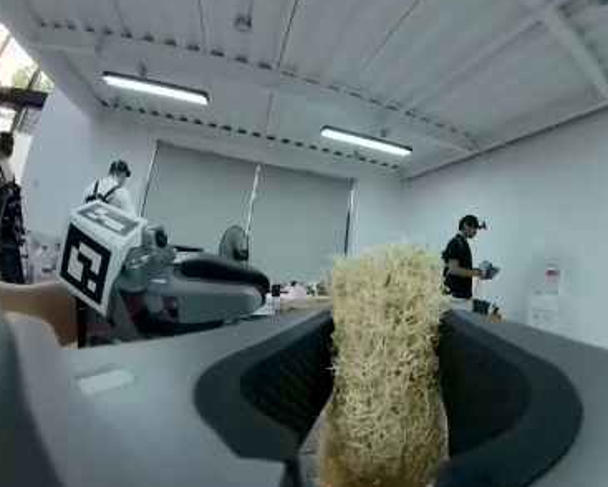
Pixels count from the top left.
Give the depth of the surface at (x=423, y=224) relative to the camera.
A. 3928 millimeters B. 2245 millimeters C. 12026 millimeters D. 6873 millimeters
A.
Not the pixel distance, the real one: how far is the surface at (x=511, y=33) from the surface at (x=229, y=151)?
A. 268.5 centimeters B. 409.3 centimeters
B.
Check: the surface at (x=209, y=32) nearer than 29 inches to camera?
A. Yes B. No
B.
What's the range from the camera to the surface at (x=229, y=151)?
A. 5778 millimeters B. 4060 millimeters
B.
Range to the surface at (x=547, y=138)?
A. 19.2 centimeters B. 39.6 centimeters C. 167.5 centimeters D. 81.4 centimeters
C.
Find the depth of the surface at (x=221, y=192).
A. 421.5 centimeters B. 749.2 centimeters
A.
